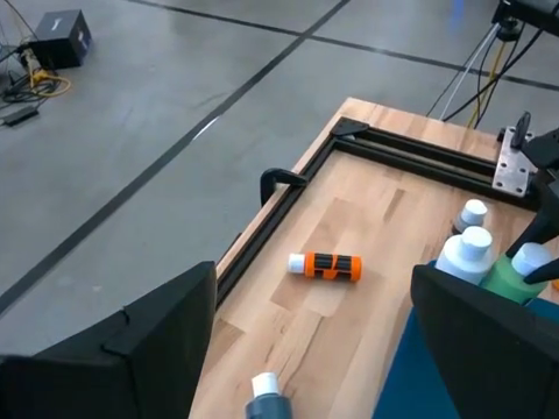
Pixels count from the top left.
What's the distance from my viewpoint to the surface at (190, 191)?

~188.6cm

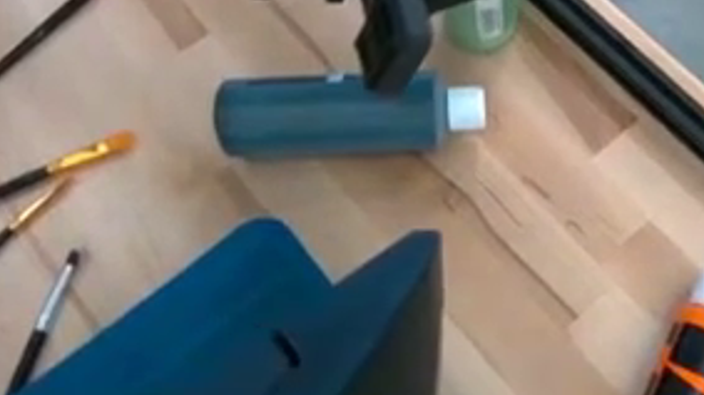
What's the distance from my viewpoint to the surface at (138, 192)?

~55.3cm

